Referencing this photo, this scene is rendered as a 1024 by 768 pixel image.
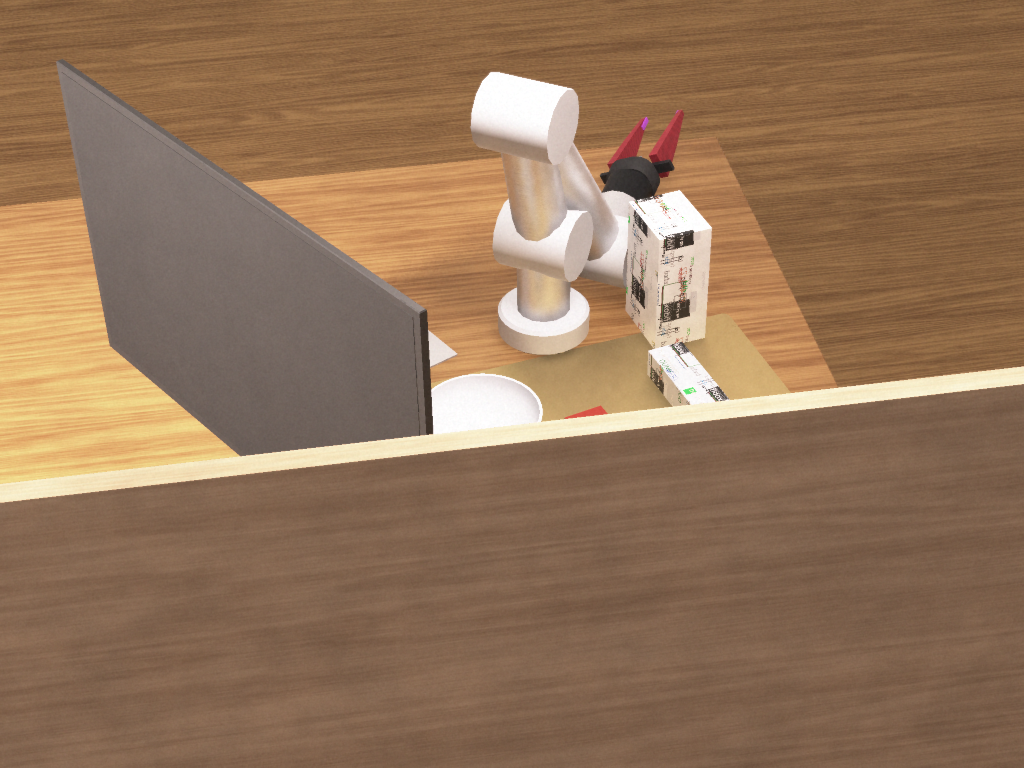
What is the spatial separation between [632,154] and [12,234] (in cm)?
81.7

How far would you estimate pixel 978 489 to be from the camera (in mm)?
1408

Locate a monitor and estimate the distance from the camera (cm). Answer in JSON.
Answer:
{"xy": [238, 295], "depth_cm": 174.6}

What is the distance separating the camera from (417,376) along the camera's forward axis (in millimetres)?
1544

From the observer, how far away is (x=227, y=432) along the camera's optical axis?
1909 mm

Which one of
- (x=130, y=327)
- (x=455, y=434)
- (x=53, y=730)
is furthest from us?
(x=130, y=327)

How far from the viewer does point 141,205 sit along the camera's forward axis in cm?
183.0

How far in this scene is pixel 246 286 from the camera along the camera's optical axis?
1724mm

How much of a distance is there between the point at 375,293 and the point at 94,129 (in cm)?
46.5

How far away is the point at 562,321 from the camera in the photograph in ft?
7.12

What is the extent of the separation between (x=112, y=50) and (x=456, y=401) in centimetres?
270.7

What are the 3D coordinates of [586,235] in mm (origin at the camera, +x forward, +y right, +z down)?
(2131, 87, -173)

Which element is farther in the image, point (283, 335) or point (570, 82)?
point (570, 82)

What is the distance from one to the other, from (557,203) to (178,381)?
1.528 ft

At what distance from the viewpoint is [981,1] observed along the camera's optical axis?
15.177 feet

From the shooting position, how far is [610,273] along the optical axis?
221.0 cm

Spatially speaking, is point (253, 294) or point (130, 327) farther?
point (130, 327)

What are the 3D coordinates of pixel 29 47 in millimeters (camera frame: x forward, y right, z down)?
(4506, -1187, -828)
